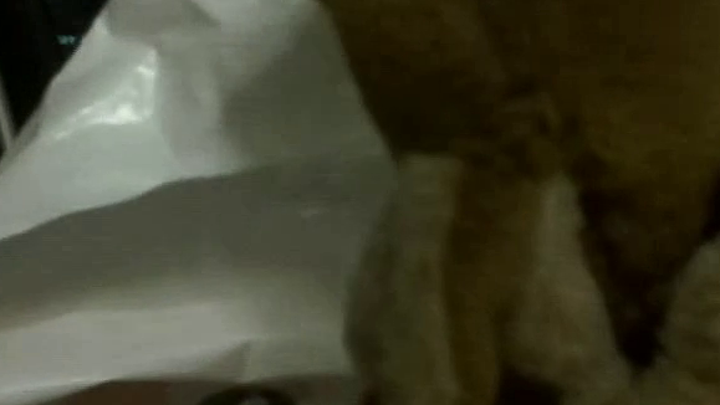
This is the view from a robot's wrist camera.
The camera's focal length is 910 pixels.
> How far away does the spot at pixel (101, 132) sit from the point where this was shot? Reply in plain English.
Roughly 15.1 centimetres.
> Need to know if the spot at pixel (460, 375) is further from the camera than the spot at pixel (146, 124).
No
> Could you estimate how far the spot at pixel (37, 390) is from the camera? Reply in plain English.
14.7 centimetres.
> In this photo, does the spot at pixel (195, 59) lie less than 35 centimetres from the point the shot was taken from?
Yes
